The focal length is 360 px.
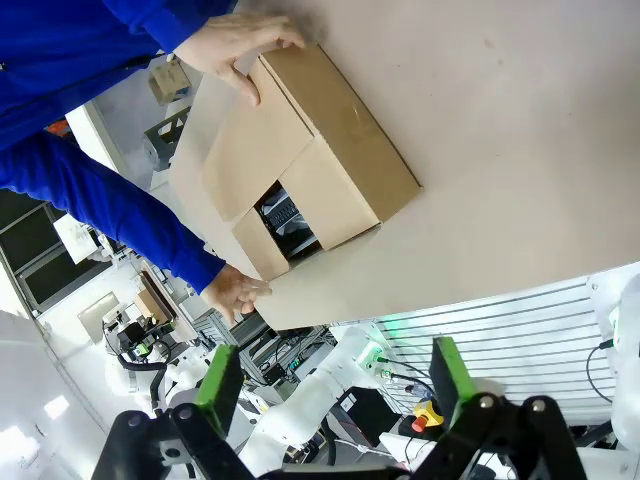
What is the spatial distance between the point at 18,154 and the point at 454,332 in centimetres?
95.5

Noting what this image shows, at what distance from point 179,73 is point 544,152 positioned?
2478 mm

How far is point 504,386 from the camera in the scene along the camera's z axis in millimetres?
731

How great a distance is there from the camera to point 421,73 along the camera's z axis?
368 mm

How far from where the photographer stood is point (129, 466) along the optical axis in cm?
7.6

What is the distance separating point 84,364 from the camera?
4437 mm

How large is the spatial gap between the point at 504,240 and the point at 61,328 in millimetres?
5920

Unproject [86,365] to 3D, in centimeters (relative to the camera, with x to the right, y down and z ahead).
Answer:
(-351.5, 175.8, 444.9)

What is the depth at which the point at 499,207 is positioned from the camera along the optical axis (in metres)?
0.394

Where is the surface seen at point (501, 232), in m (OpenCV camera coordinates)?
(0.223, -0.020, 0.409)

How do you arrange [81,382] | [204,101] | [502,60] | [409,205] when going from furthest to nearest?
[81,382] → [204,101] → [409,205] → [502,60]

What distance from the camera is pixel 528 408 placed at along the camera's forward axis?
0.087m

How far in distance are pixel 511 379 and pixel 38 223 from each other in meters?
6.321

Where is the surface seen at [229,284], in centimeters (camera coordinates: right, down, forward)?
(-17.1, 6.8, 66.2)

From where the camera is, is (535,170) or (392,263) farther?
(392,263)

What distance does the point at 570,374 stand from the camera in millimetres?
583

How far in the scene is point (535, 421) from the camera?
0.265ft

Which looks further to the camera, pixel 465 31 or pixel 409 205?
pixel 409 205

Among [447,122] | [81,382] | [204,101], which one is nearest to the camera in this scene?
[447,122]

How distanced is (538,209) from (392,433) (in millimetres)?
1027

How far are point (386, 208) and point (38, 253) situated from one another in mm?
6127

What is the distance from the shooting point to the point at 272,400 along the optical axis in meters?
2.328

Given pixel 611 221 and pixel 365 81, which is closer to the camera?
pixel 611 221
